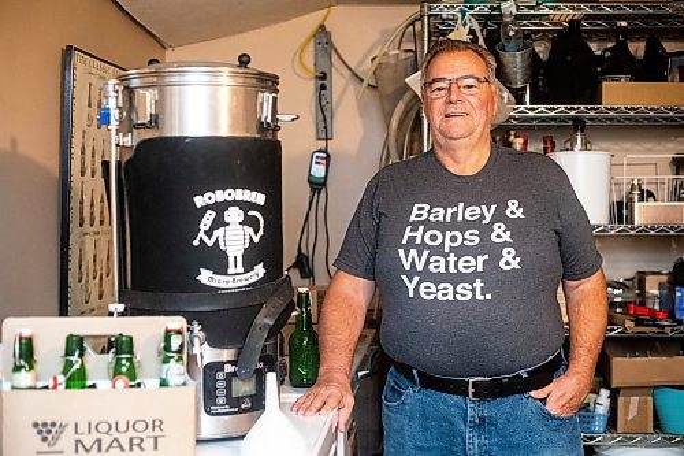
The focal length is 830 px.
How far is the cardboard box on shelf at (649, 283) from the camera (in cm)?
298.2
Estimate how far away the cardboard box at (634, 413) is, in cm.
277.9
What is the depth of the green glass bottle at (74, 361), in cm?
119.5
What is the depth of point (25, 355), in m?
1.161
